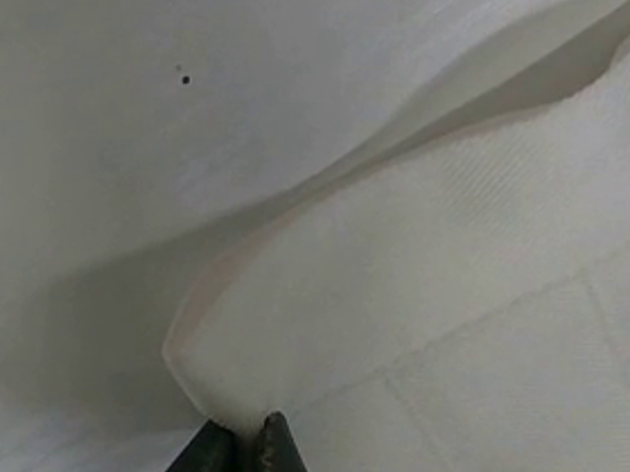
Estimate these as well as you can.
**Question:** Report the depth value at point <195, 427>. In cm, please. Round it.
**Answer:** 15 cm.

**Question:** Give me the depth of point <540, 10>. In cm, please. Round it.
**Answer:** 14 cm.

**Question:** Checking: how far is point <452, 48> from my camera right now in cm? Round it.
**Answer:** 14 cm.

